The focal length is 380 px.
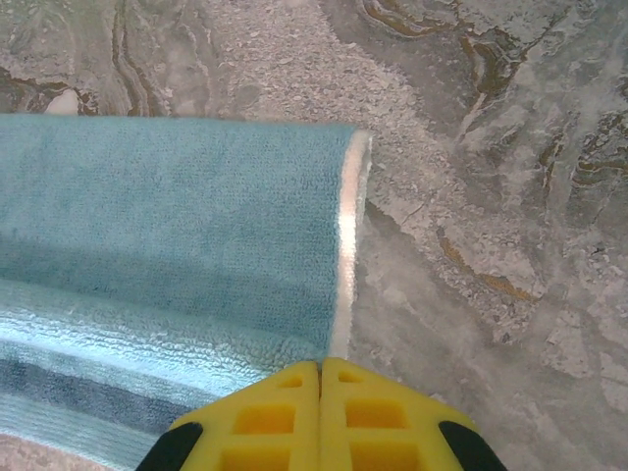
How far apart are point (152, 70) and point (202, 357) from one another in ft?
0.470

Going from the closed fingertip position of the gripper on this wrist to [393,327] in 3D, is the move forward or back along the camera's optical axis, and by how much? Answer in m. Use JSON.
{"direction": "forward", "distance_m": 0.040}

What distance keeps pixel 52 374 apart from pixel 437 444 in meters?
0.152

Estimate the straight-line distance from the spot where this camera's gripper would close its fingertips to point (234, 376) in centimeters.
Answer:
3.1

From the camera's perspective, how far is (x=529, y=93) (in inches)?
5.65

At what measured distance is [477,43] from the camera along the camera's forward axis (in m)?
0.153

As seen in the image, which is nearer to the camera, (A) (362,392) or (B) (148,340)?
(A) (362,392)

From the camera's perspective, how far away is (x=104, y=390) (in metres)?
0.142

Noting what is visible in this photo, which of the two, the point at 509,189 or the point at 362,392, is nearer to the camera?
the point at 362,392

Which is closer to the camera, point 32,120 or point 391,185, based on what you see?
point 391,185

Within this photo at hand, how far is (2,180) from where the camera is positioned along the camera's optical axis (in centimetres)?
17.5

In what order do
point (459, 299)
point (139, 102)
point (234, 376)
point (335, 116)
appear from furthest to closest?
point (139, 102)
point (335, 116)
point (459, 299)
point (234, 376)

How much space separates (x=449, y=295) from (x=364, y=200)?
0.046m

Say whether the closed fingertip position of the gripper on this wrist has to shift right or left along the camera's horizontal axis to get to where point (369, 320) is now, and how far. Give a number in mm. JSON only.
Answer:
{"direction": "right", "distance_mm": 18}

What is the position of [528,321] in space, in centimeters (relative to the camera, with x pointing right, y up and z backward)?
(7.0, -2.8, -12.5)

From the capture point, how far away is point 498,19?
15.3 centimetres

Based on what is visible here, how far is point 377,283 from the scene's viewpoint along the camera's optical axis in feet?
0.454

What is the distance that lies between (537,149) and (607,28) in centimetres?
5.6

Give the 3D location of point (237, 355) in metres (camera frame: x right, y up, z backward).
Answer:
(-0.023, -0.035, -0.112)

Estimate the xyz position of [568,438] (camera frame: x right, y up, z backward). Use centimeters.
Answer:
(7.7, -6.2, -11.5)

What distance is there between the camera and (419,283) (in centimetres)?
13.5

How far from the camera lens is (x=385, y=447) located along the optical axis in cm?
5.9

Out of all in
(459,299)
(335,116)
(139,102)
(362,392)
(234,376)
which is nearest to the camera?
(362,392)

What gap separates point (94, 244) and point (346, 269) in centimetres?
10.5

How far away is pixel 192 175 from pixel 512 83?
13.0 centimetres

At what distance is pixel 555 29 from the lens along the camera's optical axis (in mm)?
148

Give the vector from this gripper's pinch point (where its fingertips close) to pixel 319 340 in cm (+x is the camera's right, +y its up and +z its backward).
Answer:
(0.0, 0.0, -3.5)
